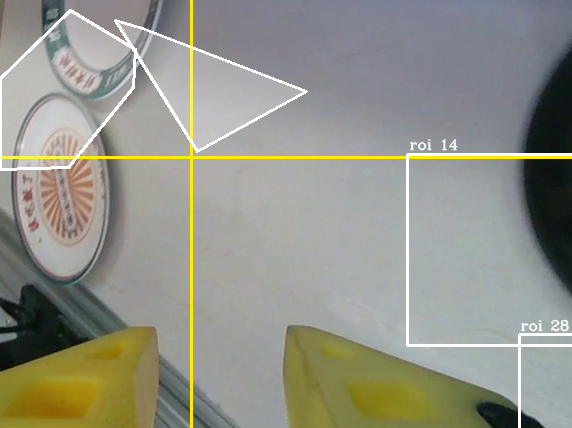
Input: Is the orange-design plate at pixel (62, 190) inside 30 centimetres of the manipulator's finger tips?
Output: no
